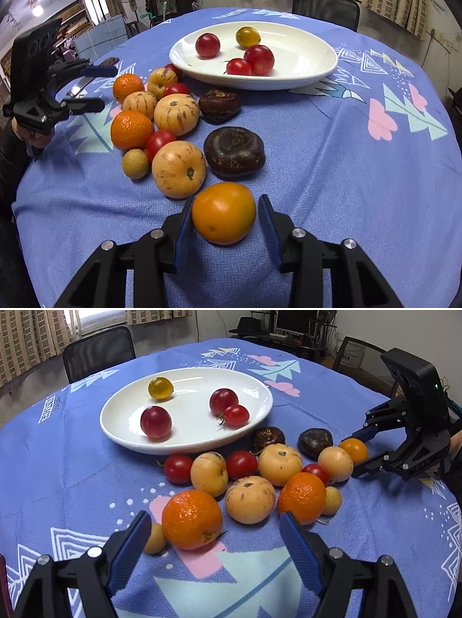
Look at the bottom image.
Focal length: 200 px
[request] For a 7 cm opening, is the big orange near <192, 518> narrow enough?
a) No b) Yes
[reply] b)
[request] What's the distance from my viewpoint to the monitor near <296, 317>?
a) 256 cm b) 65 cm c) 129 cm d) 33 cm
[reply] c)
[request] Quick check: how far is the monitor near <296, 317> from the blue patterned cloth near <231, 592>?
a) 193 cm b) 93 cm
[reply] a)
